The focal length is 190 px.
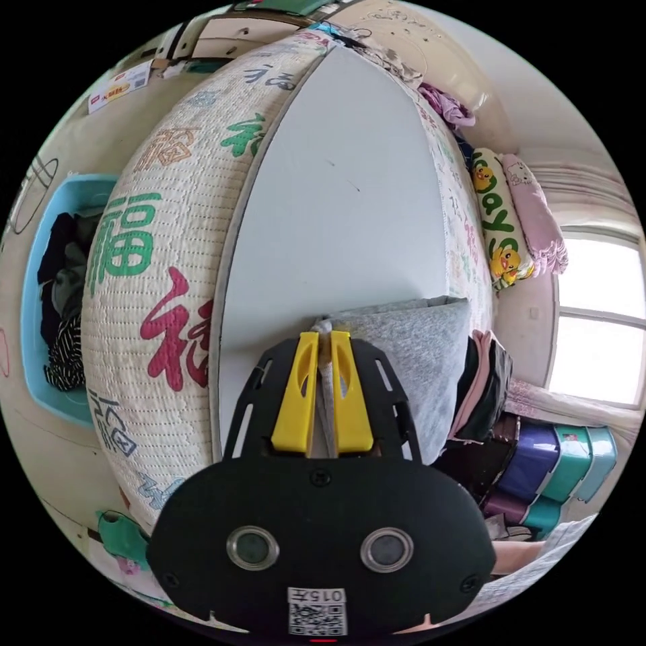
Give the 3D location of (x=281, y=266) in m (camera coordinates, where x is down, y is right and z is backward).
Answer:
(-0.063, -0.043, -0.179)

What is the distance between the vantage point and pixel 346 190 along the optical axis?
0.215m

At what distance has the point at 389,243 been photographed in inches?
10.54

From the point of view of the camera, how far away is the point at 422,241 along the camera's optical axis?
32.8 cm

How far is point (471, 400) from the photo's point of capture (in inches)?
18.91

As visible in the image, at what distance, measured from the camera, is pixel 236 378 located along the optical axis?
16.3 centimetres

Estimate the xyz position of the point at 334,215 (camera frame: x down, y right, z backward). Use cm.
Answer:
(-14.0, 1.2, -20.8)

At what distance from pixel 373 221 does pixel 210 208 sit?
0.710ft

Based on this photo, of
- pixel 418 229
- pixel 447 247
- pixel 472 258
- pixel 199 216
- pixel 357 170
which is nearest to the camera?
pixel 199 216

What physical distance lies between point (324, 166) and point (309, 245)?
12.4 cm

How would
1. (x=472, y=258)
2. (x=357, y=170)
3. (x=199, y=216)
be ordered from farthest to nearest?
(x=472, y=258), (x=357, y=170), (x=199, y=216)

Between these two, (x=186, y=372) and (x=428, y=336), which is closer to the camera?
(x=186, y=372)

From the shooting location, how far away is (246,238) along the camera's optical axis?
158mm

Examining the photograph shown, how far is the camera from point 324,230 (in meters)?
0.202

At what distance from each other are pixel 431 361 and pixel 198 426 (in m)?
0.297

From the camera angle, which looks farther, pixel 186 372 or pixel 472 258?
pixel 472 258

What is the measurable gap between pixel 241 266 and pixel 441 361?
0.283m

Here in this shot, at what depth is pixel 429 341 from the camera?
0.755 ft

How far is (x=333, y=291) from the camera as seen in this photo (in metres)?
0.215

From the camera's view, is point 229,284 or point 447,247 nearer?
point 229,284

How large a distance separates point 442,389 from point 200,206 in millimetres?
412

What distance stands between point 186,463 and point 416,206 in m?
0.565

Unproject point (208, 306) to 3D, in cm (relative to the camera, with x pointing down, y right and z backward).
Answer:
(-2.2, -11.2, -16.0)
